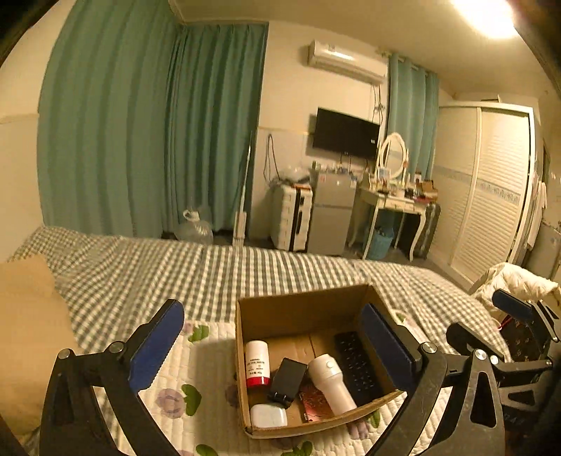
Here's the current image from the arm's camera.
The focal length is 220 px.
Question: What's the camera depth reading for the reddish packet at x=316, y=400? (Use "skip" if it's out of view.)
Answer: 24.8 cm

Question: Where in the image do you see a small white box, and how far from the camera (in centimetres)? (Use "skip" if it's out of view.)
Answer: x=268, y=416, 21.6 cm

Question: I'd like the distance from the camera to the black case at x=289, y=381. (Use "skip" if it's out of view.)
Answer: 25.1 cm

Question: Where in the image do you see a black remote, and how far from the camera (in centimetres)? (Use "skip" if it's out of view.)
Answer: x=356, y=365, 29.4 cm

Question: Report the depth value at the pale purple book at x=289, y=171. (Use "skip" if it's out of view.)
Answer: skip

